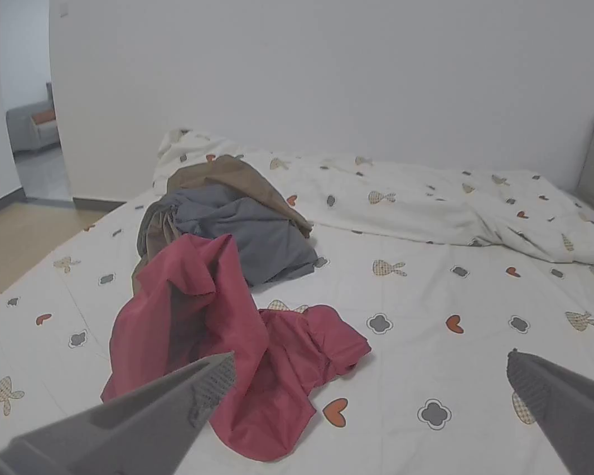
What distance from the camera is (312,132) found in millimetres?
1207

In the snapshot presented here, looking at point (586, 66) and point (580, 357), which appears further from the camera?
point (586, 66)

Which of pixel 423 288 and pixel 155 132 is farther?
pixel 155 132

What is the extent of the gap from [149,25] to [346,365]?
155.8 centimetres

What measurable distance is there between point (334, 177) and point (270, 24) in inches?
27.86

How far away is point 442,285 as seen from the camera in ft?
1.905

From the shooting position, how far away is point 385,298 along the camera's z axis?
56.6 centimetres

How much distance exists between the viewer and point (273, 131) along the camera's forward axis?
1.239 meters

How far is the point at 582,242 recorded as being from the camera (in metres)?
0.563

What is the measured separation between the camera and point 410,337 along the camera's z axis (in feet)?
1.550

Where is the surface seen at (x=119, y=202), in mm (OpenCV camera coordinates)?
(-1071, -188, 1650)

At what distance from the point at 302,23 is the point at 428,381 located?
1.250m

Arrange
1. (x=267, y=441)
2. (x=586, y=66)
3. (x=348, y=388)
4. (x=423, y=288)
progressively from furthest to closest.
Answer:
(x=586, y=66)
(x=423, y=288)
(x=348, y=388)
(x=267, y=441)

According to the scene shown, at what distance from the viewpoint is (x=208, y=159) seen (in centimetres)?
109.4

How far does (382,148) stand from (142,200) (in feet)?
3.189

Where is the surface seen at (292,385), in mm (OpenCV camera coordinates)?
(-13, 206, 389)

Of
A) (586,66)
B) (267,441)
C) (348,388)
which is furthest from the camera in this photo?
(586,66)

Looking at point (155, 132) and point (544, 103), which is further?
point (155, 132)

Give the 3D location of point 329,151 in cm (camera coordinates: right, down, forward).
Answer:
(13.3, -37.2, 122.7)

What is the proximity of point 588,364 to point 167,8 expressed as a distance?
1.838 m

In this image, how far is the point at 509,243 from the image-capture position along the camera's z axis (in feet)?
2.155

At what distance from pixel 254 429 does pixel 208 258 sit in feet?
0.717

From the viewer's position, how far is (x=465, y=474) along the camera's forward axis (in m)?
0.261
